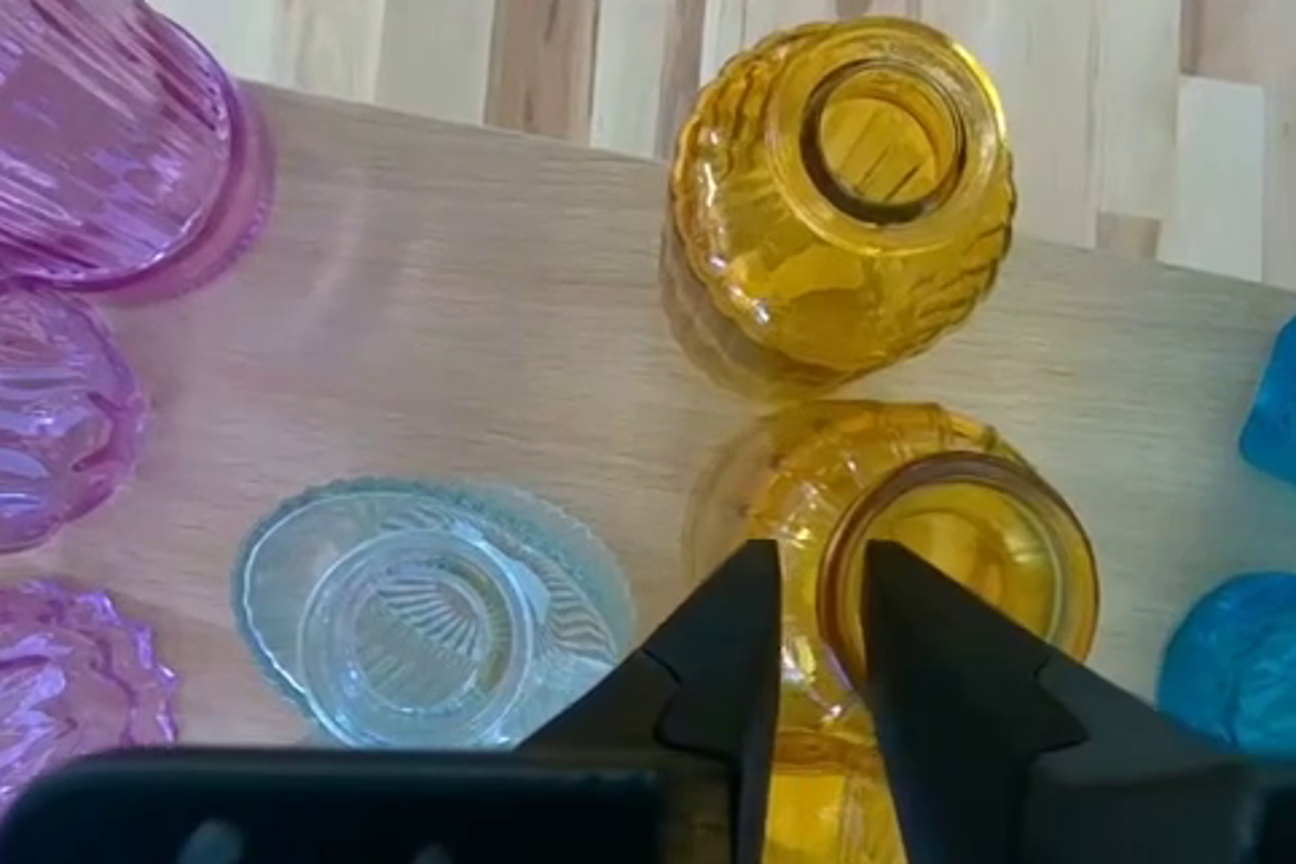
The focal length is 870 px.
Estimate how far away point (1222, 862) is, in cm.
4.0
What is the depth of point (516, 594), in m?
0.132
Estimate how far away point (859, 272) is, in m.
0.125
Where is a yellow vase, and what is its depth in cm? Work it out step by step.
Pixel: (843, 175)
Endpoints: (674, 206), (1012, 206)
Size in pixels = 1012 − 674 = 338 px
Actual size ≈ 5.1 cm
Distance from the camera = focal length × actual size ÷ size in pixels = 870 × 5.1 ÷ 338 = 13.1 cm
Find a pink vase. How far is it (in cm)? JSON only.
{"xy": [81, 156], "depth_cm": 14.8}
